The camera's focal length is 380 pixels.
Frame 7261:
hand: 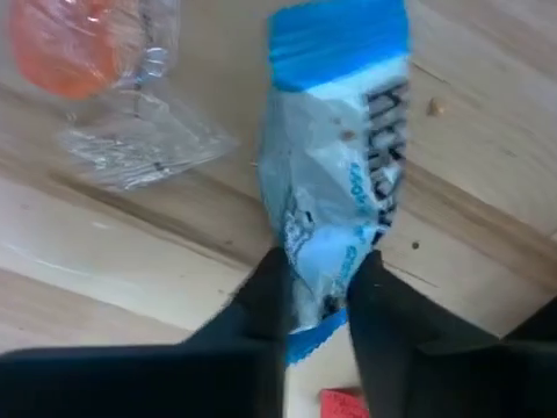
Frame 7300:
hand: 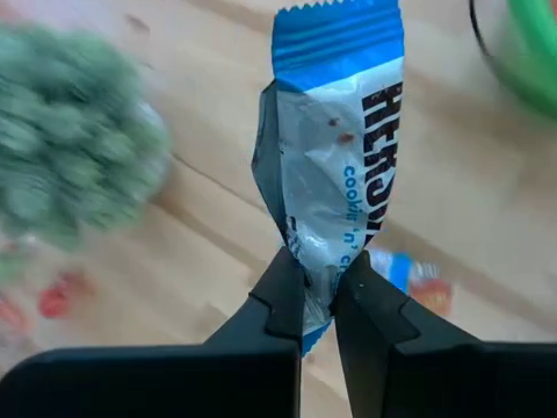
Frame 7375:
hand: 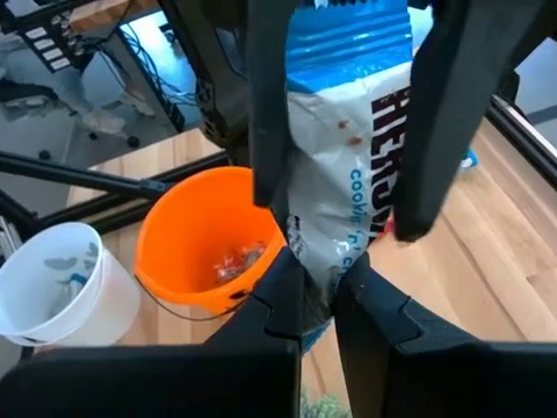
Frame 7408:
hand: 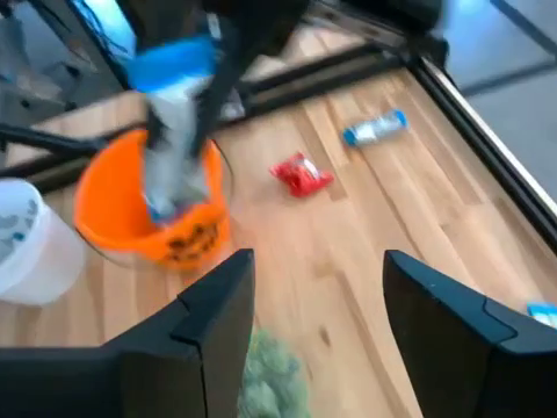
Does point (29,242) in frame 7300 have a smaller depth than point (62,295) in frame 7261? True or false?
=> false
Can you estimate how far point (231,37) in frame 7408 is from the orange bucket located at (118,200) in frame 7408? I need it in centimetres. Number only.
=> 37.7
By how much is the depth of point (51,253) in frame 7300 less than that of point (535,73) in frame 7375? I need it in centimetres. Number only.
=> 137.6
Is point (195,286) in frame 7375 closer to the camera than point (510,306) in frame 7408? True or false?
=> false
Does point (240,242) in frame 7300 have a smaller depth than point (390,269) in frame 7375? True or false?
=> true
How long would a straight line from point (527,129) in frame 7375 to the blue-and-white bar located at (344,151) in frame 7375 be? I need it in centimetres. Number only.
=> 55.0
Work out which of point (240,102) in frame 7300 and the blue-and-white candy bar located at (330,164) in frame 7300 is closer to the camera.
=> blue-and-white candy bar located at (330,164) in frame 7300
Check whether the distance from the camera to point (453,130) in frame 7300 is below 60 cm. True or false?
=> true
